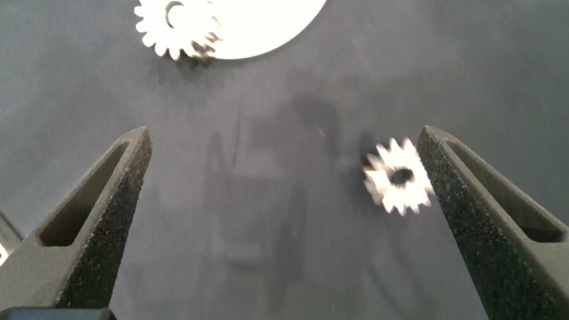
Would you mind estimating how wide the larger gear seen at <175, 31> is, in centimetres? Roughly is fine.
4cm.
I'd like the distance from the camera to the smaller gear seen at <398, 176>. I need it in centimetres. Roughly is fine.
21cm.
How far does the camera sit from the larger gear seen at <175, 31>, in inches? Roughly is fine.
9in.
